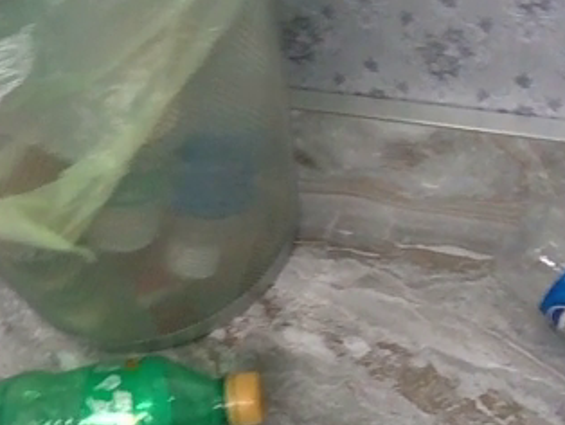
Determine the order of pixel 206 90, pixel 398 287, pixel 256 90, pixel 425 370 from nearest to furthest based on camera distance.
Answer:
1. pixel 206 90
2. pixel 256 90
3. pixel 425 370
4. pixel 398 287

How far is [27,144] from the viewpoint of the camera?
0.252m

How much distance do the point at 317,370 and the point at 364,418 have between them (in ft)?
0.142

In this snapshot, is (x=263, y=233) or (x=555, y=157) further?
(x=555, y=157)

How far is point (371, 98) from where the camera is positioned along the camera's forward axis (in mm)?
581

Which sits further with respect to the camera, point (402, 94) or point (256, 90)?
point (402, 94)

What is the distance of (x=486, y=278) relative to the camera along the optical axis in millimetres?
451

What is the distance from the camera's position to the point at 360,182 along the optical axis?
20.34 inches

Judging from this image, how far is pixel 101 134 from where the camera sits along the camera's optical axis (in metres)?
0.264

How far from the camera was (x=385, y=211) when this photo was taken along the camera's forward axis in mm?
497

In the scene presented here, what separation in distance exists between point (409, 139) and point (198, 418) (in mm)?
269

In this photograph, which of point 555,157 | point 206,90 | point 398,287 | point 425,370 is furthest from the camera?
point 555,157

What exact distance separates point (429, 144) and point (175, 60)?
29.9 cm

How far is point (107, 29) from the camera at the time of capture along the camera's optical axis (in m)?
0.244

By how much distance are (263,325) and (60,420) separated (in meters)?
0.142

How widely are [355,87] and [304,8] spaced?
3.16 inches

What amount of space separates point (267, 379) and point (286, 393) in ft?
0.054

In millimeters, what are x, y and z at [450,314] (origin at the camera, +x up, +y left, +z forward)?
(-64, -106, 439)

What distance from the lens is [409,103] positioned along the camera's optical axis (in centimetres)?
56.4

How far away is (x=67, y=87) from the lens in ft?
0.807

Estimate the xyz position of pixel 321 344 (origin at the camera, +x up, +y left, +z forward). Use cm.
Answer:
(-8.4, -2.4, 44.0)

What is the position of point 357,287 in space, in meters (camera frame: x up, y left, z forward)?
(-0.050, -0.049, 0.462)

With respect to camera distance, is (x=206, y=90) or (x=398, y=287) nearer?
(x=206, y=90)
